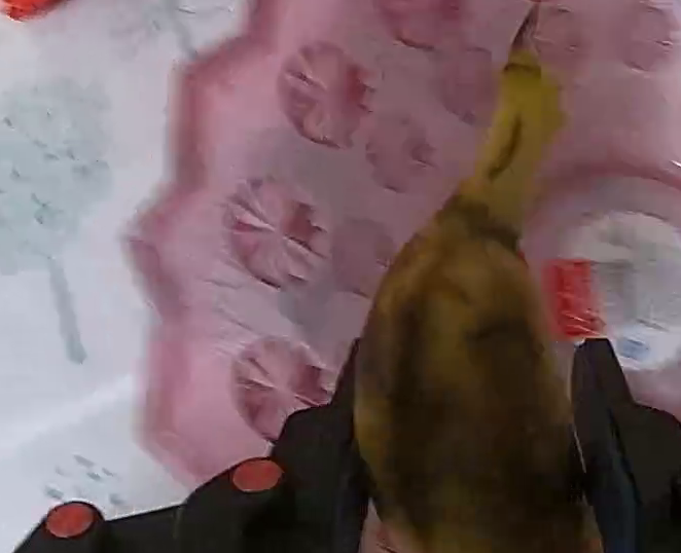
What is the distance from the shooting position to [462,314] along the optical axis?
0.083m

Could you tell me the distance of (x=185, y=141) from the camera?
158mm

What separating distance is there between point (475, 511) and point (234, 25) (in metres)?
0.216

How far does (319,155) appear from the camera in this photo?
0.181 m

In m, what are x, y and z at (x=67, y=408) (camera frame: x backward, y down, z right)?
(-0.219, 0.051, -0.104)

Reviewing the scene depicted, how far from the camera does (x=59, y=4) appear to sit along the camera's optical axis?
26.1cm

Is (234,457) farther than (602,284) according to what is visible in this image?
No

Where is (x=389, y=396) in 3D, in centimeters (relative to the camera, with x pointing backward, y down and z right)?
(-8.7, 1.7, 0.6)

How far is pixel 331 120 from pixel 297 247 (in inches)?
1.51

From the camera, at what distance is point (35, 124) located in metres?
0.247

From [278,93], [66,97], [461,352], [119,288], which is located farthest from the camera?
[66,97]

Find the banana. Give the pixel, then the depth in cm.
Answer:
[476,408], 8.3 cm

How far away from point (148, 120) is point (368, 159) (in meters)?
0.101

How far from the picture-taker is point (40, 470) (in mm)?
216

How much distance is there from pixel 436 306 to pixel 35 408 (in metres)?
0.196

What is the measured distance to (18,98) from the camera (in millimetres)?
252

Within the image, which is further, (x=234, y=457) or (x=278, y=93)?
(x=278, y=93)

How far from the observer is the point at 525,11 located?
190mm
